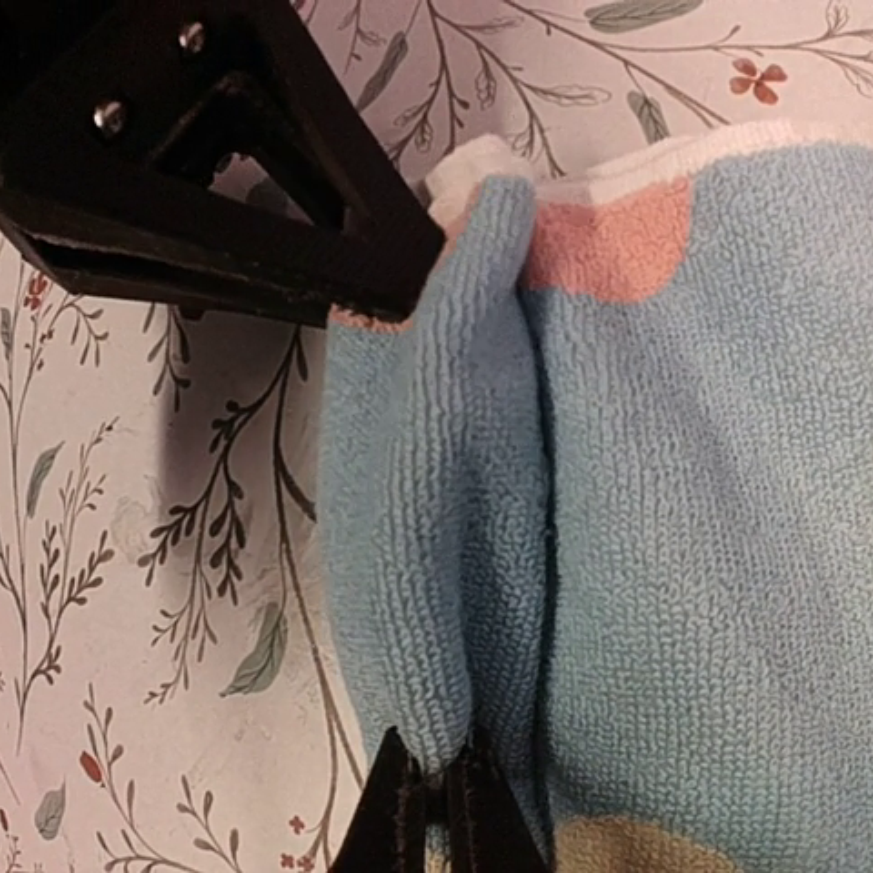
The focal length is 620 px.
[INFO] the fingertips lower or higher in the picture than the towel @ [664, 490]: lower
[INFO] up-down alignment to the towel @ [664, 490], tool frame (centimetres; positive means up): +4
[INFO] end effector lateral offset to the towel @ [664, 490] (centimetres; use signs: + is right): +3
